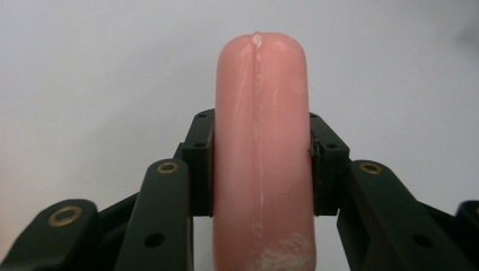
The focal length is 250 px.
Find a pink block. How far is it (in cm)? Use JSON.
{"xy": [263, 217], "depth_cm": 7.4}
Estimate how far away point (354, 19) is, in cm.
23.7
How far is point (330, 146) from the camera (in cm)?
8.1
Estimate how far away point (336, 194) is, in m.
0.082
